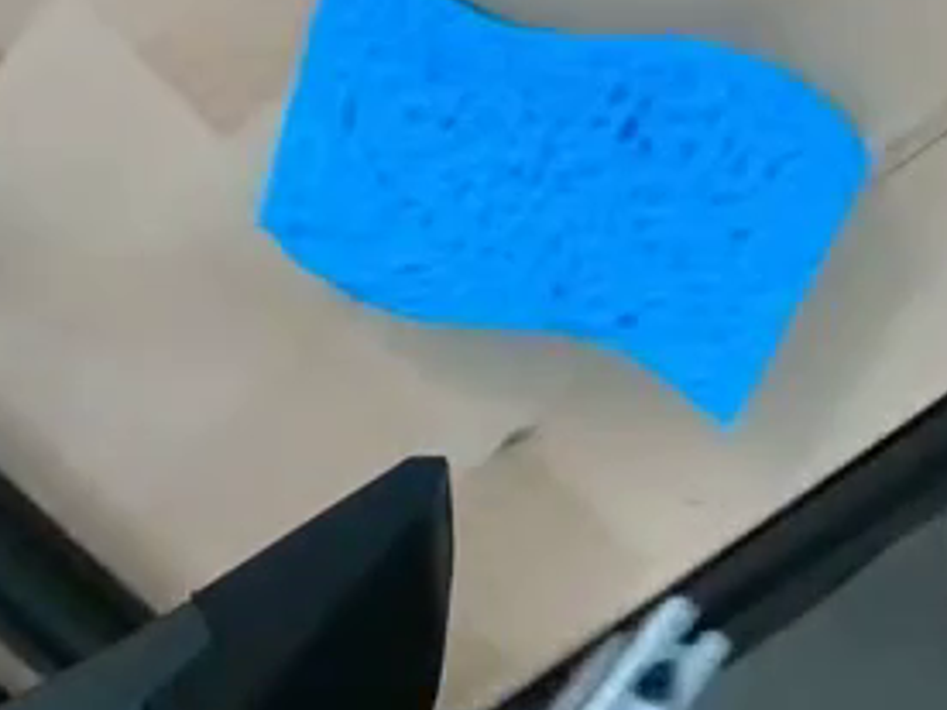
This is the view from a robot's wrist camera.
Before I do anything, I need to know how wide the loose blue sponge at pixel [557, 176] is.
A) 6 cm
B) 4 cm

A)

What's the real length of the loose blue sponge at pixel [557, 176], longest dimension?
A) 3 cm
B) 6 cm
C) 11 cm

C)

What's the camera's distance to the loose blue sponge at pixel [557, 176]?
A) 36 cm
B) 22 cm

B)

